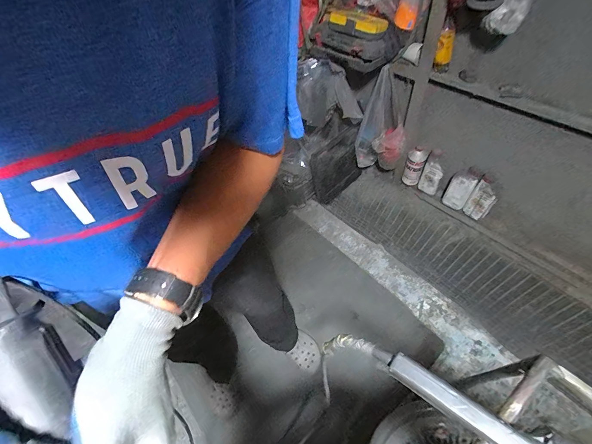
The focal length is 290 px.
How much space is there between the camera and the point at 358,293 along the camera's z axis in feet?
3.955

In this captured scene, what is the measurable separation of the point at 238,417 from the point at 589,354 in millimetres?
1208

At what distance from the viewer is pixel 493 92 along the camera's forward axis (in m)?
1.072

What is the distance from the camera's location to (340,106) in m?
1.304

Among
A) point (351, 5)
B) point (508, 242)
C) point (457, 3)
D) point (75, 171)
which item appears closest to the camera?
point (75, 171)

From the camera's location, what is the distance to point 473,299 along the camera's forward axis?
1157mm

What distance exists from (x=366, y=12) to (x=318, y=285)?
1.049 meters

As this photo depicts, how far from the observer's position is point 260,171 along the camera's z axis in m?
0.329

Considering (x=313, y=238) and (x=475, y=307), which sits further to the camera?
(x=313, y=238)

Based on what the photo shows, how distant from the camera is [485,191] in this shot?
116.2cm

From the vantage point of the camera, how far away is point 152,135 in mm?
191

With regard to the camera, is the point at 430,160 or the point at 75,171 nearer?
the point at 75,171

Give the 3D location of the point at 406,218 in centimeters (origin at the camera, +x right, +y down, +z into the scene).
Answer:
(51.9, -1.7, 137.3)

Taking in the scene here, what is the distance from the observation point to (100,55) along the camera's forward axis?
0.501ft

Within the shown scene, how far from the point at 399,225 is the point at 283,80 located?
4.099ft

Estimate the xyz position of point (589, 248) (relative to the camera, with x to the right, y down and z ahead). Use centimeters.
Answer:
(111.4, 10.2, 111.3)

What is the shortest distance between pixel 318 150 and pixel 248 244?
86.4cm

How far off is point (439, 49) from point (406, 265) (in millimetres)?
817

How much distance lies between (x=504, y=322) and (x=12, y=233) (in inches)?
54.05

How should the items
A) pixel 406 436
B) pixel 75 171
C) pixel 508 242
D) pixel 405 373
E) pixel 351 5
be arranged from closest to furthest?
pixel 75 171 < pixel 405 373 < pixel 406 436 < pixel 351 5 < pixel 508 242

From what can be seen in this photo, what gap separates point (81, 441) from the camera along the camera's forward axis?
18.1cm

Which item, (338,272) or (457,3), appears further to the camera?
(338,272)

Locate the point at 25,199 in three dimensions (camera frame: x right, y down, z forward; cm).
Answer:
(-16.7, -1.4, 18.0)
